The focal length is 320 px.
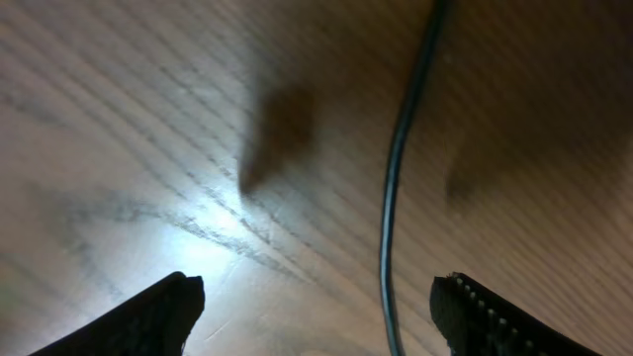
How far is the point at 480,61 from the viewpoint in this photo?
10.2 cm

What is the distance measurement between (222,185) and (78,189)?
0.180ft

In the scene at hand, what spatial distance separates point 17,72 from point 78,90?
0.02 metres

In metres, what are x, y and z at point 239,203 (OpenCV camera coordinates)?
(-0.030, 0.009, 0.122)

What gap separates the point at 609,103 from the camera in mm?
106

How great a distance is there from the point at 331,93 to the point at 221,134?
1.60 inches

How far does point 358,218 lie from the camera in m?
0.12

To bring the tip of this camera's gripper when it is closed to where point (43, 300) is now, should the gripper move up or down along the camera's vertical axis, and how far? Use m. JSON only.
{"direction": "down", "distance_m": 0.020}

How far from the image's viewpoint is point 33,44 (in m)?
0.10

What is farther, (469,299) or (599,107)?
(599,107)

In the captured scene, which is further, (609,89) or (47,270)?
(47,270)

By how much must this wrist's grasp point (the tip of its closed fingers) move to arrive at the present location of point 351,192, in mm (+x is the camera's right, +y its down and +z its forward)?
(13, -29, 25)

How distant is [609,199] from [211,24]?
155 millimetres

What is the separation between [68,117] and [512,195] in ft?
0.53

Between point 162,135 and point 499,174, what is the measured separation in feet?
0.40

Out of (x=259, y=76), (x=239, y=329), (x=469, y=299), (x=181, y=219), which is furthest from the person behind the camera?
(x=239, y=329)

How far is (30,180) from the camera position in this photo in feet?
0.39

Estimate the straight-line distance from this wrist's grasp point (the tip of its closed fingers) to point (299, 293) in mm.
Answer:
47

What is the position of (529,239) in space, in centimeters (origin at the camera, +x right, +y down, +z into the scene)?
(8.4, 2.5, 12.8)

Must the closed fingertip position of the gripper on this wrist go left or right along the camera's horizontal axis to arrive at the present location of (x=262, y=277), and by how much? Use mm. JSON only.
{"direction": "left", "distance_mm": 23}

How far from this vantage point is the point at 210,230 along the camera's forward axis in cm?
12.6

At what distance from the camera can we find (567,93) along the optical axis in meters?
0.10

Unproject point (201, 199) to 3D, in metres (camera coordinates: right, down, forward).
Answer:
(-0.044, 0.008, 0.121)

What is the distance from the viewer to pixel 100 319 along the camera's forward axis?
0.217ft

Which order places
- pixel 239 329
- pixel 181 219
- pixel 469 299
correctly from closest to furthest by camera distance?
pixel 469 299 → pixel 181 219 → pixel 239 329

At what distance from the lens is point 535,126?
11.0cm
